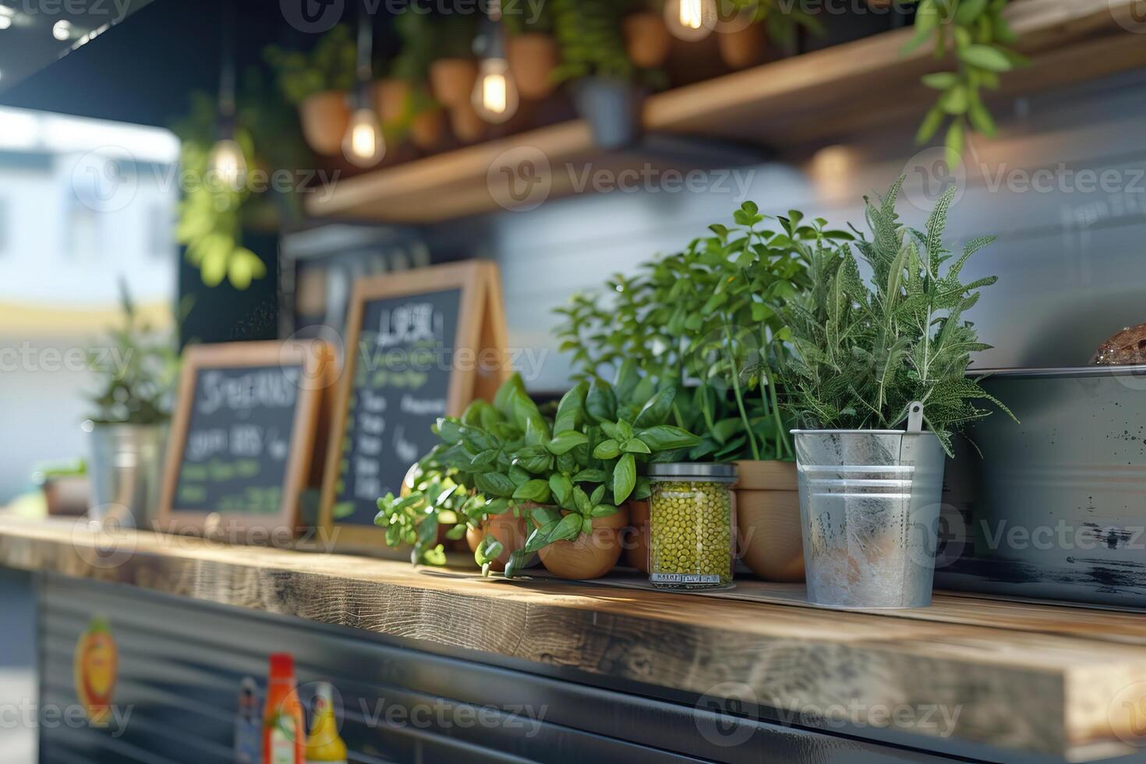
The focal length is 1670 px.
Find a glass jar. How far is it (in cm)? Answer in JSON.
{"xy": [691, 525], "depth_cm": 129.6}
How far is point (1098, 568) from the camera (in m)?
1.18
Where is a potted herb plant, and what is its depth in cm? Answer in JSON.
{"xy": [875, 397], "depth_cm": 119.2}
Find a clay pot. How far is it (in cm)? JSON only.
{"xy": [769, 520], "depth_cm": 133.0}
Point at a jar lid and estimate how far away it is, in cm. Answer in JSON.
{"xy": [692, 470], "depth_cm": 129.5}
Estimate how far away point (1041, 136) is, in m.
1.56
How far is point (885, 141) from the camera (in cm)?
171.3
